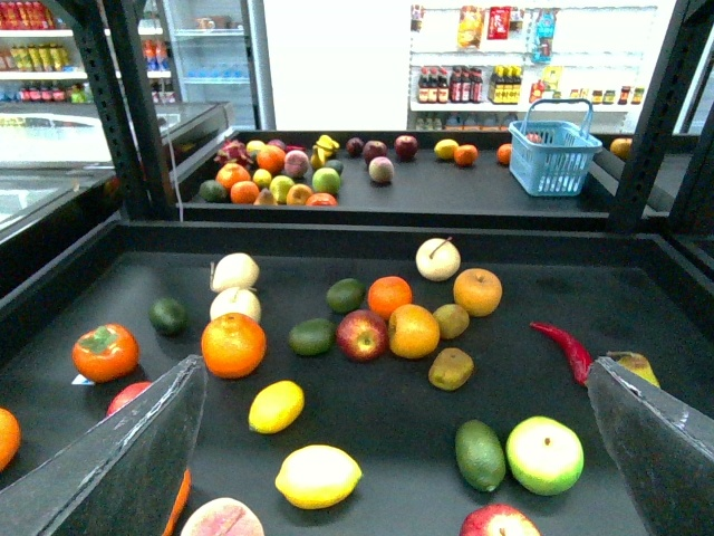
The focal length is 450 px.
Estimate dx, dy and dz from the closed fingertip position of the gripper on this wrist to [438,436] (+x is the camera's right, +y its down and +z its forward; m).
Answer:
(0.102, 0.193, 0.486)

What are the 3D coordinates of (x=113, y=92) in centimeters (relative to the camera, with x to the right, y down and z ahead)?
(-47.6, -35.4, 86.2)

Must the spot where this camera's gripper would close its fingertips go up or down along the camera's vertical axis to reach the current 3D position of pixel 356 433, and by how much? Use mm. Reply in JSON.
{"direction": "down", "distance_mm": 192}

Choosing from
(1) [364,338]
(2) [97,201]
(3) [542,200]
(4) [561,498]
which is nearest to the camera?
(4) [561,498]

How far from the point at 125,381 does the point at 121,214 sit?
1.685 feet

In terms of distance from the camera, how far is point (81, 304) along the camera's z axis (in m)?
0.88

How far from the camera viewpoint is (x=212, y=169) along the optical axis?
56.61 inches

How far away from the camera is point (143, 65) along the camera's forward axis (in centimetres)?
88.6

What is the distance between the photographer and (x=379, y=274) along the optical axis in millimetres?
939

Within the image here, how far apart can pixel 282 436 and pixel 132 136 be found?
2.347 ft

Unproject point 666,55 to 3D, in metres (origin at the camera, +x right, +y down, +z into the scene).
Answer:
(0.565, -0.396, 0.801)

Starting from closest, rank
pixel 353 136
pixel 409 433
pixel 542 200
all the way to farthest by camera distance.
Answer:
pixel 409 433
pixel 542 200
pixel 353 136

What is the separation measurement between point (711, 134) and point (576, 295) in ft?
1.41

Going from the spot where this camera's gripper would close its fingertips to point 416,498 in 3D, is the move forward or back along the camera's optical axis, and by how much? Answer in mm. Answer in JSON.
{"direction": "forward", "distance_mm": 412}

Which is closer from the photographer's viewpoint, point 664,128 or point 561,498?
point 561,498

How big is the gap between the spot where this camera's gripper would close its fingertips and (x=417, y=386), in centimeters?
58.5

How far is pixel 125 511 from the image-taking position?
72 millimetres

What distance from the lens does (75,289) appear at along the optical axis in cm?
88.2

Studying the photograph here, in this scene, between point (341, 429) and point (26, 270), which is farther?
point (26, 270)

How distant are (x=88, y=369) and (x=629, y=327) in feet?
2.89

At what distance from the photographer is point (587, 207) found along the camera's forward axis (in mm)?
1294

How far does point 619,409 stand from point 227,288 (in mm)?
809

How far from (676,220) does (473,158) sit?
2.373 feet

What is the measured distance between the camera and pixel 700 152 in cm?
91.2

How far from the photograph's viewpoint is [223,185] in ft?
4.16

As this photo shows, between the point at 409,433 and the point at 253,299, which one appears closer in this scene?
the point at 409,433

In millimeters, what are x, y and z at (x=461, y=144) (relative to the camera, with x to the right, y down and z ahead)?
(419, -512, 1766)
